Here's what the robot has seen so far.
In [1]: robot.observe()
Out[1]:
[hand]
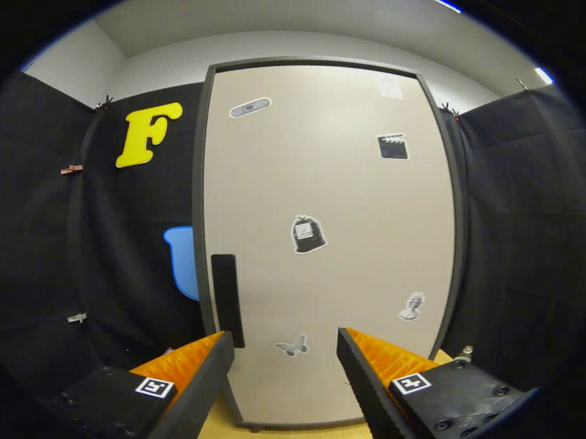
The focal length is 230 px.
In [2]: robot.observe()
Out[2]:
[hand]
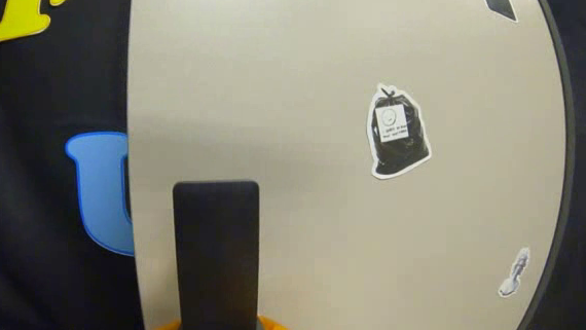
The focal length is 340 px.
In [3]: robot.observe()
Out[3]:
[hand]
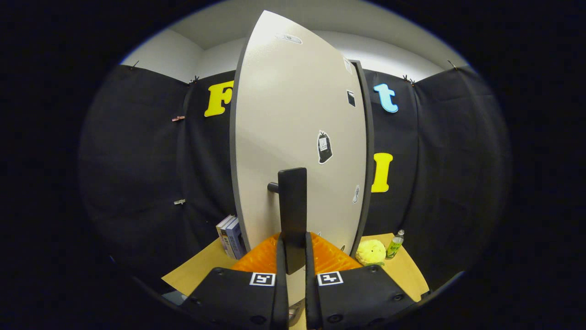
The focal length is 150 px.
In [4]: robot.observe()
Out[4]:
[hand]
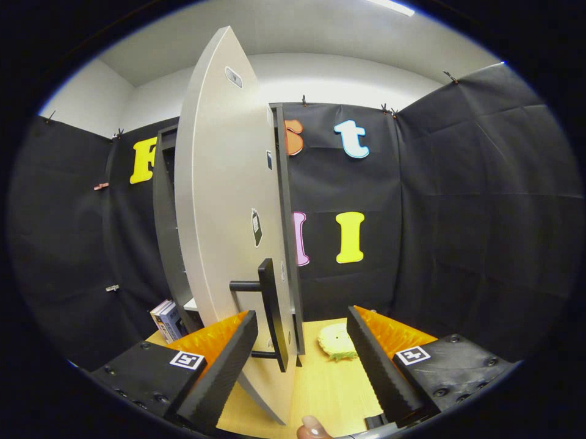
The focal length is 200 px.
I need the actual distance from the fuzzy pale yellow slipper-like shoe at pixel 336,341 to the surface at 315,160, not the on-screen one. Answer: Approx. 963mm.
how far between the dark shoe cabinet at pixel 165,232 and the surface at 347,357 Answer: Approx. 810mm.
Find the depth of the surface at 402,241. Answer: Approx. 1022mm.
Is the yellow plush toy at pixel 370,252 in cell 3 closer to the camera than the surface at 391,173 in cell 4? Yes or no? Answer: Yes.
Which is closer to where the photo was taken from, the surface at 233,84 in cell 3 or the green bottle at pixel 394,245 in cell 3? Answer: The green bottle at pixel 394,245 in cell 3.
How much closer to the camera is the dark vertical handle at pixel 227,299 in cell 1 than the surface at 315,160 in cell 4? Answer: 700mm.
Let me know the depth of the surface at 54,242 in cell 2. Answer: Approx. 597mm.
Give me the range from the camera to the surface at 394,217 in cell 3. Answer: Approx. 963mm.
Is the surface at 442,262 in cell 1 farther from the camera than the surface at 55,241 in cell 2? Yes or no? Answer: No.
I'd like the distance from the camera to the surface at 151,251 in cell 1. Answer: Approx. 713mm.
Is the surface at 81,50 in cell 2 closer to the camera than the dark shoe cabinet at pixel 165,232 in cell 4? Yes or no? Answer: No.
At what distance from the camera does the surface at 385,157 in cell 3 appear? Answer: Approx. 897mm.
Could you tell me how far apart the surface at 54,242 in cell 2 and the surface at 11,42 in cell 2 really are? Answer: Approx. 574mm.
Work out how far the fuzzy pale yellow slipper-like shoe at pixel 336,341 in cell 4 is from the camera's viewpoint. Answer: Approx. 601mm.
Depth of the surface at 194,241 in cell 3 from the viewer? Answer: Approx. 894mm.
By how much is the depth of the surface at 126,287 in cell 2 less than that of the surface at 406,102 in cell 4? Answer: 339mm.
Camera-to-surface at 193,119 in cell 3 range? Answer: Approx. 872mm.
